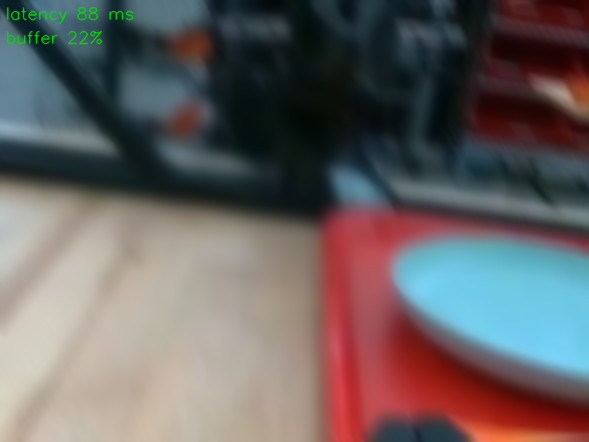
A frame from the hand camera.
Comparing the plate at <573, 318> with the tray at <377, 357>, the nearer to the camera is the tray.
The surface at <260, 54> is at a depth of 572 millimeters.
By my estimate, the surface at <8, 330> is 458 millimeters from the camera.
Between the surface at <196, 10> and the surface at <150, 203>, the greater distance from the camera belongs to the surface at <196, 10>.
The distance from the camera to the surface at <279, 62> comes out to 577 millimeters.
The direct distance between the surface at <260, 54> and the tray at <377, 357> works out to 230 millimeters.
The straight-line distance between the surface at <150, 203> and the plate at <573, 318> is 376 millimeters.
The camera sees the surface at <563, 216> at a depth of 824 millimeters.
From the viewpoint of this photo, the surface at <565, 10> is 3967 millimeters away.
